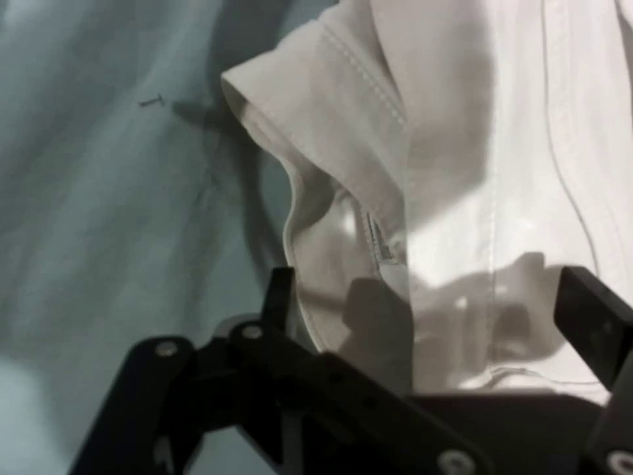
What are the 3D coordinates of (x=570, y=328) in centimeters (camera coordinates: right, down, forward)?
(8.0, 2.9, 14.9)

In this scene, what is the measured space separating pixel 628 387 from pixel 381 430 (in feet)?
0.16

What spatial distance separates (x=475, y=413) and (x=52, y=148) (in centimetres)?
20.1

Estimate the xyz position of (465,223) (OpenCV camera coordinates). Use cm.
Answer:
(4.5, -0.4, 14.4)

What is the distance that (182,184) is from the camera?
21.5cm

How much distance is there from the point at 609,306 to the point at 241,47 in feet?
0.55

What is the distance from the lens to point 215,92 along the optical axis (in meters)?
0.21

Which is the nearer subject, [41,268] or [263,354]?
[263,354]

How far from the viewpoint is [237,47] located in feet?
0.67

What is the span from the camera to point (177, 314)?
224 mm

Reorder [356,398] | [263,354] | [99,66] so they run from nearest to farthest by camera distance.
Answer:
[356,398] < [263,354] < [99,66]

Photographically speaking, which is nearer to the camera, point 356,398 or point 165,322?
point 356,398

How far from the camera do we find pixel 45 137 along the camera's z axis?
21.1cm

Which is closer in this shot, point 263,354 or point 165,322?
point 263,354

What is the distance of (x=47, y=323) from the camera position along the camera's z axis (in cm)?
22.5

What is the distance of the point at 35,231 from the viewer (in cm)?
21.8

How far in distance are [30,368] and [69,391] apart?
2.0cm

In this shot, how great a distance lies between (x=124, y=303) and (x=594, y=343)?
18.8 cm

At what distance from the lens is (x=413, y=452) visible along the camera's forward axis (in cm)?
7.1

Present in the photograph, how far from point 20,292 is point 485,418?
0.693ft

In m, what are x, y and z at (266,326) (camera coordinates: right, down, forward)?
(-0.012, 0.022, 0.119)

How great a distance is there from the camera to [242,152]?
8.37 inches

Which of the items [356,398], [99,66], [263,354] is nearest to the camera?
[356,398]
